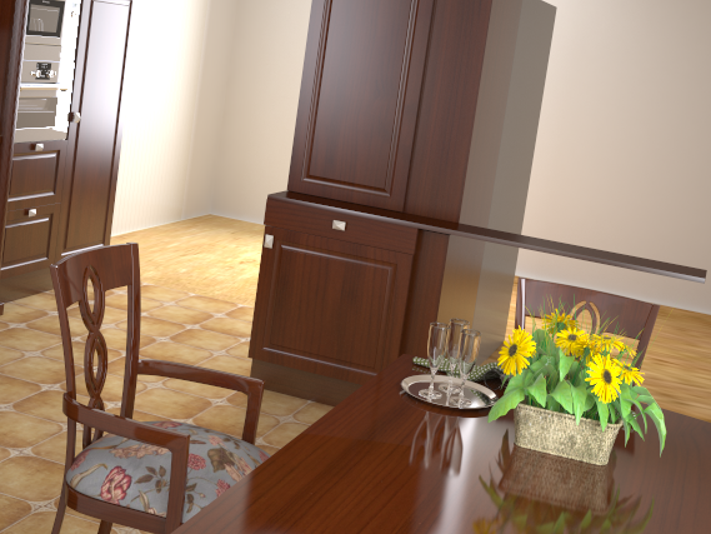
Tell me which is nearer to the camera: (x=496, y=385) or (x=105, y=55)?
(x=496, y=385)

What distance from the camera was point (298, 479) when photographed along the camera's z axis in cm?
179

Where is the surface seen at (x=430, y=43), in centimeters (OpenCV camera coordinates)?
(29, -87, 425)

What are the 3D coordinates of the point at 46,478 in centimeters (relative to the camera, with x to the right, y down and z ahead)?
(-94, 64, 347)

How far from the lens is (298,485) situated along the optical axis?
176 cm

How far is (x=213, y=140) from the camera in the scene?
820cm

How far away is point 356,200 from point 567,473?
256cm

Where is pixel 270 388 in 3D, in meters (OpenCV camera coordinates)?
(-0.34, 0.49, 4.54)

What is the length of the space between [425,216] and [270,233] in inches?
24.2

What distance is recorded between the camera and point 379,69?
4.31 meters

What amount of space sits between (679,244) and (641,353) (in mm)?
4956

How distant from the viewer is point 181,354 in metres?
4.86

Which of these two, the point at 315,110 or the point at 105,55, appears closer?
the point at 315,110

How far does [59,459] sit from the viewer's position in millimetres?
3615

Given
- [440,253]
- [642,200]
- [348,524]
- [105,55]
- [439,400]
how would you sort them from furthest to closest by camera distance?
[642,200] → [105,55] → [440,253] → [439,400] → [348,524]

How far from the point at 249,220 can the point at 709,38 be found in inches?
139

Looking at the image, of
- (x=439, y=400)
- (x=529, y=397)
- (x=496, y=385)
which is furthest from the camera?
(x=496, y=385)

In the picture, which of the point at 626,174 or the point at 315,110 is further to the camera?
the point at 626,174

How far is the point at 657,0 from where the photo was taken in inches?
280

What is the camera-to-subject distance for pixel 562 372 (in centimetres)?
200

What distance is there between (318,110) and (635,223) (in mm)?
3599

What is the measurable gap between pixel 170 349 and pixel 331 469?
3157 millimetres

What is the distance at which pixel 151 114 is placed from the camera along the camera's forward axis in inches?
286
